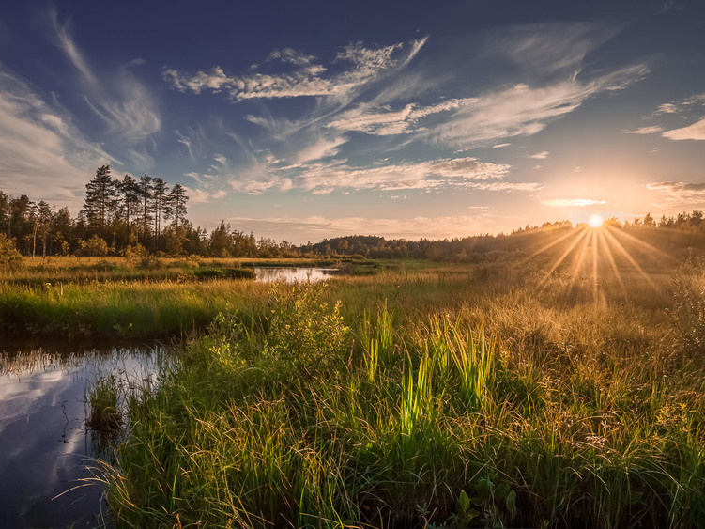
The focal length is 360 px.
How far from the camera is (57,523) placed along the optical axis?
3.82 m

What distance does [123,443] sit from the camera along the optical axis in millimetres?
4469

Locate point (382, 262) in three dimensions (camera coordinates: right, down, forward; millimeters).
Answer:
(5182, -199, 60545)

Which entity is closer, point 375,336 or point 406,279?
point 375,336

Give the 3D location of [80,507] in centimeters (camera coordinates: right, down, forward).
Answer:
(-299, 269, 407)

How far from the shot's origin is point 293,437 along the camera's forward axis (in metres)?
3.60

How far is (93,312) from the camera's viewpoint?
12.6 metres

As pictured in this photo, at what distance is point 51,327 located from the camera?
12.2 metres

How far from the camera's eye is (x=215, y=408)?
4.82 metres

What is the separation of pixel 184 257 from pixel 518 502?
45419mm

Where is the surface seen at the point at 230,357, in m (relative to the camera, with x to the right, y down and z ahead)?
(-1.83, 1.41, 5.49)

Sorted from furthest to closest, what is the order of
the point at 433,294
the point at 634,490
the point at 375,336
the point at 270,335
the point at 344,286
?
the point at 344,286 → the point at 433,294 → the point at 375,336 → the point at 270,335 → the point at 634,490

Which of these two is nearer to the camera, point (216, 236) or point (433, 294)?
point (433, 294)

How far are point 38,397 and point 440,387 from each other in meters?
7.56

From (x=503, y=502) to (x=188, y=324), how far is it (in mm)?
11528

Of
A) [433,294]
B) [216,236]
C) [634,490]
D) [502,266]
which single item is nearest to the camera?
[634,490]

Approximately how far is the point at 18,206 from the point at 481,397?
85575mm

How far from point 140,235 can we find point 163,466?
216 ft

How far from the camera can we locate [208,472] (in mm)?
3208

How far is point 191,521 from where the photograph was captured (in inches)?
117

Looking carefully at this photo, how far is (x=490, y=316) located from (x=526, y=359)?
2.17 metres

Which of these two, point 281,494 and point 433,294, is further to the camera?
point 433,294

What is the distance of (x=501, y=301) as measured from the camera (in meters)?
9.68
